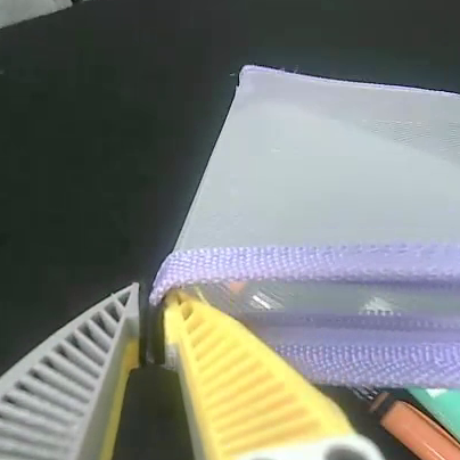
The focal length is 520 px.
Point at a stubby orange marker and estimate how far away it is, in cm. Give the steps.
Pixel: (427, 451)
Edges: (414, 452), (437, 425)
Apparent span = √((437 - 414)² + (452 - 425)²) = 35 px
Real span ≈ 1.3 cm
Distance from the camera = focal length × real span / apparent span = 520 × 1.3 / 35 = 19.3 cm
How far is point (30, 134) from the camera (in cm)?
30.9
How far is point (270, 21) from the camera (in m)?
0.358
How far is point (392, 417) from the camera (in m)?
0.204
